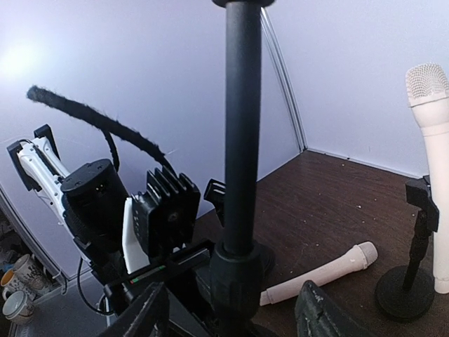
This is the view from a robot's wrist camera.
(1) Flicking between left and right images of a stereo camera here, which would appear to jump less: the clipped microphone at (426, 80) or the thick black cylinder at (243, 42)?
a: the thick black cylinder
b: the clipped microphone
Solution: b
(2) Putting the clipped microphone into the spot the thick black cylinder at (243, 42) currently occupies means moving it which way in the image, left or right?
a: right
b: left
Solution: b
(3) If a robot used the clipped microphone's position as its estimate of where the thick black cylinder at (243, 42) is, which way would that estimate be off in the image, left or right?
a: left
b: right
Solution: b
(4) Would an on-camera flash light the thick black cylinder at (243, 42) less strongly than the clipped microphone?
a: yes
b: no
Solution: b
